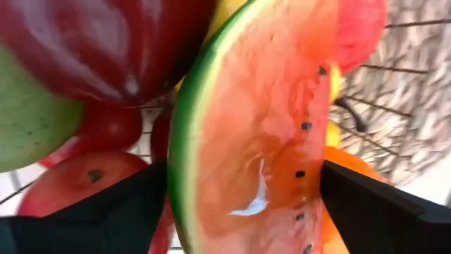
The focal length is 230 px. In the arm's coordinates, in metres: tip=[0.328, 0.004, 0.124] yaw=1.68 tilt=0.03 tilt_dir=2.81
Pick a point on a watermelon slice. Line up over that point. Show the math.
Watermelon slice: pixel (254, 141)
Going straight down, the gripper lands at: (247, 166)
Offset right in the picture ~ -0.001 m
Offset up in the picture ~ 0.025 m
Picture right, in the arm's axes = (cos(yaw), sin(yaw)) = (cos(1.68), sin(1.68)) = (-0.109, 0.994)
Picture up, in the arm's axes = (-sin(yaw), cos(yaw)) = (-0.994, -0.109)
Move = offset right * picture right + offset up * picture up = -0.001 * (-0.109, 0.994) + 0.025 * (-0.994, -0.109) = (-0.025, -0.004) m
Target = tip + move = (0.328, 0.004) + (-0.025, -0.004) = (0.303, 0.000) m
Length of the move = sqrt((-0.025)**2 + (-0.004)**2) = 0.025 m
Lined up to begin with (within 0.02 m)? 0.025 >= 0.02, so no
